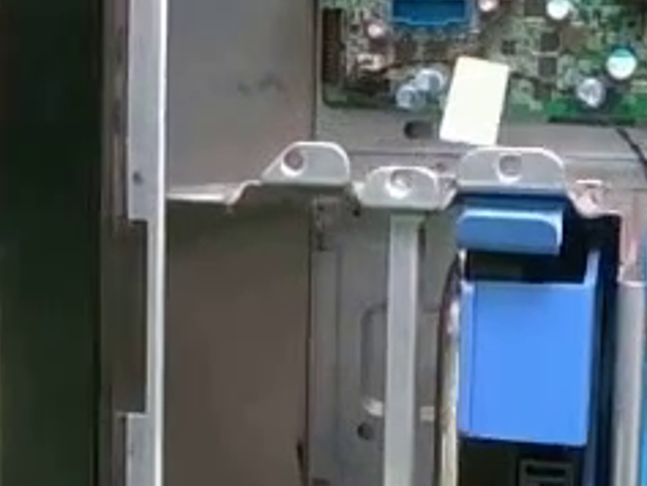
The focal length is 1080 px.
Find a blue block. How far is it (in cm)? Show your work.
Pixel: (530, 334)
Endpoints: (529, 285), (529, 443)
Apparent span = 443 - 285 = 158 px
Actual span ≈ 2.6 cm
Distance from the camera = focal length × actual span / apparent span = 1080 × 2.6 / 158 = 17.8 cm
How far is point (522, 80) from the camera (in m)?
0.32
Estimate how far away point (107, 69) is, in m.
0.17
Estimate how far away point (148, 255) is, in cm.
17.8
